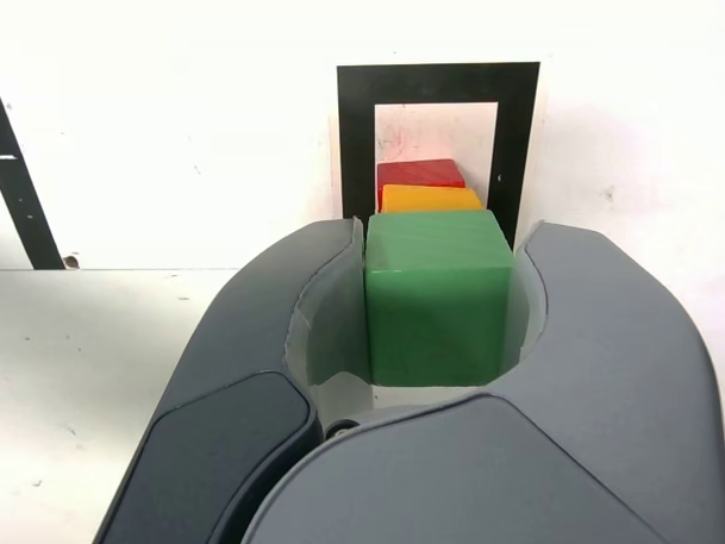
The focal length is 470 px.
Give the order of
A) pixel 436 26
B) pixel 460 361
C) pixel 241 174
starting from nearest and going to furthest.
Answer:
pixel 460 361 → pixel 436 26 → pixel 241 174

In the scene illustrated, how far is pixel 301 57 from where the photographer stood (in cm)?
22.0

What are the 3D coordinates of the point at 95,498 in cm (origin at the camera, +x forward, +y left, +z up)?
(38.1, 22.1, -18.7)

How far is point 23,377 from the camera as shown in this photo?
0.319 metres

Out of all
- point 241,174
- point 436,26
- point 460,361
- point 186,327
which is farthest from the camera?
point 186,327

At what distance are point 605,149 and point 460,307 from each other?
0.578 ft

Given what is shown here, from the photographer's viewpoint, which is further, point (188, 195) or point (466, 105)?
point (188, 195)

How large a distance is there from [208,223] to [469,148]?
0.149 meters

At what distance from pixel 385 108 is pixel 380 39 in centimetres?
3.2

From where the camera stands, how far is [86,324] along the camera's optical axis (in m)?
0.297

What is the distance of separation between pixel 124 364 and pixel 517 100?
29.2 cm

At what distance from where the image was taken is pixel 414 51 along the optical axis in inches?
8.60

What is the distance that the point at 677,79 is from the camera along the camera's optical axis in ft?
0.731

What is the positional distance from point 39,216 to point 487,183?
0.826 feet

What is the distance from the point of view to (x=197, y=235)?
0.266 m

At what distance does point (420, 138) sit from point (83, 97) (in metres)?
0.171

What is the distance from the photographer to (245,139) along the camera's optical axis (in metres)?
0.239

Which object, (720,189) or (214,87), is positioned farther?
(720,189)

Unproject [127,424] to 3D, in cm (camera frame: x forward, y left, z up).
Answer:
(34.0, 17.3, -11.2)

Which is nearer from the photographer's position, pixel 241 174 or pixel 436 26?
pixel 436 26

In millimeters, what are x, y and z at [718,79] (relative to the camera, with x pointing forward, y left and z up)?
(223, -172, 93)

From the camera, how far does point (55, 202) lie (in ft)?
0.844

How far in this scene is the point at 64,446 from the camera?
0.353 meters
